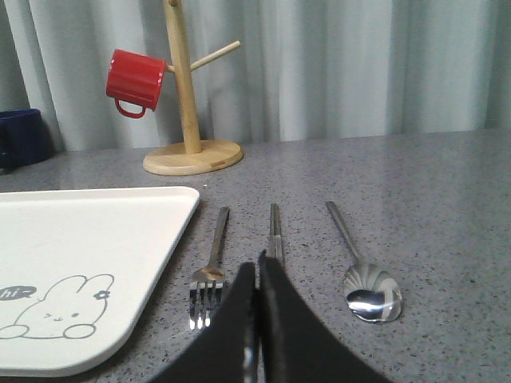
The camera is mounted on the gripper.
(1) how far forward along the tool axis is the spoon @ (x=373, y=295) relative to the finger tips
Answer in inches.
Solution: 4.7 in
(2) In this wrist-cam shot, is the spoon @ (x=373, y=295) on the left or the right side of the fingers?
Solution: Right
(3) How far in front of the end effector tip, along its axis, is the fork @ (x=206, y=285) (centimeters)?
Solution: 13.0 cm
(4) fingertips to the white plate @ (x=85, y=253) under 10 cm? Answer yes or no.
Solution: No
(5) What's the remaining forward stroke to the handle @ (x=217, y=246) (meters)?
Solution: 0.204 m
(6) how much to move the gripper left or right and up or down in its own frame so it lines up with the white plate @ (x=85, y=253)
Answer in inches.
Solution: Left 6.0 in, down 4.4 in
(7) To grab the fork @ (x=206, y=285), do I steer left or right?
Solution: Left
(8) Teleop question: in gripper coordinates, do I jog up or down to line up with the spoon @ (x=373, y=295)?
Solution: Down
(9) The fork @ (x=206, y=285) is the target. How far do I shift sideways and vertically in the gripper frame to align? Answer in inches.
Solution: Left 1.4 in, down 3.5 in
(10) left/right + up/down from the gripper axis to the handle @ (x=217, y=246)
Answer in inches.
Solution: Left 1.4 in, down 4.1 in
